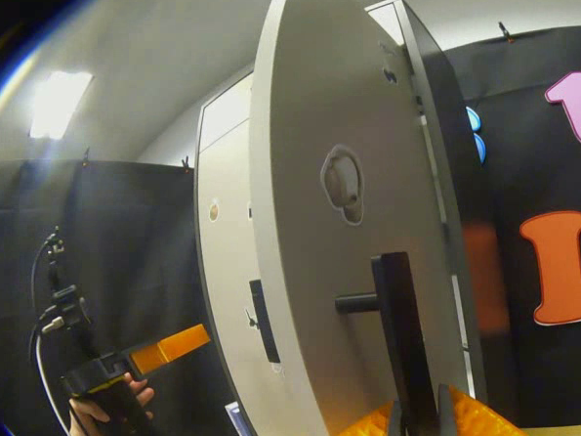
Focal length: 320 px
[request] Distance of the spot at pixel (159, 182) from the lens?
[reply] approximately 1146 mm
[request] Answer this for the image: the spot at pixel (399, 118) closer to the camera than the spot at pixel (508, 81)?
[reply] yes
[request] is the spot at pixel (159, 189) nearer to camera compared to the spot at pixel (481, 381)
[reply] no
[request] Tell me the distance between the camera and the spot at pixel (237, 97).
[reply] approximately 363 mm
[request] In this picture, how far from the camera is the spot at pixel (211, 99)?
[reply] approximately 420 mm
